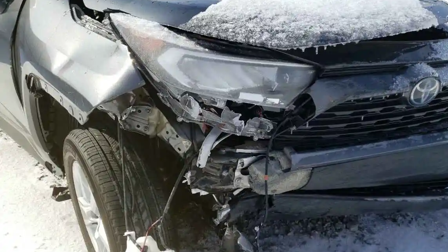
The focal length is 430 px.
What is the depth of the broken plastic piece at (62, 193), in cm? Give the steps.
Edges: (51, 196), (70, 196)
True size ≈ 11.8 cm
Apparent size = 70 - 51 = 19 px
Distance = focal length · true size / apparent size = 430 · 11.8 / 19 = 267.1 cm
